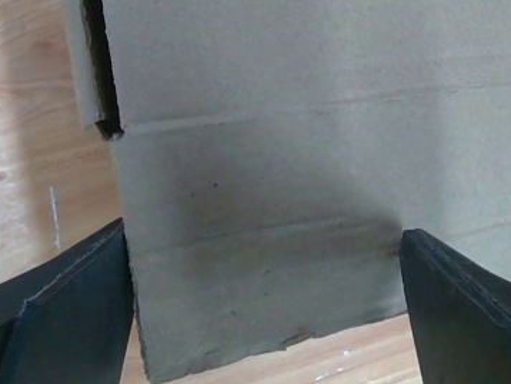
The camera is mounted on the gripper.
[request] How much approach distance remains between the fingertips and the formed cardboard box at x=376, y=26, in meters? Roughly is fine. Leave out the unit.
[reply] 0.04
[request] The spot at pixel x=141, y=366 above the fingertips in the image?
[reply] no
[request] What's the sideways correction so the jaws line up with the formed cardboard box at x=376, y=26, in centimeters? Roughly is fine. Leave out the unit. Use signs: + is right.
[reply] 3
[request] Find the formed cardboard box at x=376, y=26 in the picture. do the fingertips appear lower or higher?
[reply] lower
